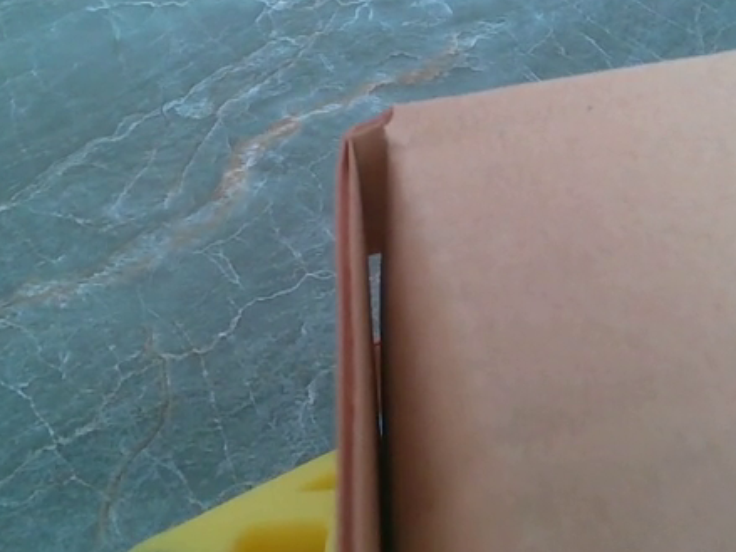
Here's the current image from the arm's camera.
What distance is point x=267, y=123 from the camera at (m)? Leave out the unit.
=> 0.18
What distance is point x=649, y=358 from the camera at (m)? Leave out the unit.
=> 0.08
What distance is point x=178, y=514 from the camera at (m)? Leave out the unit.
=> 0.13
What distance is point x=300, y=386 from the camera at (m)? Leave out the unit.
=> 0.15
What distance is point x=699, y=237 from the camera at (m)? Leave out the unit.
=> 0.09
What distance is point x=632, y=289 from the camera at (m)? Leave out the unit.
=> 0.08
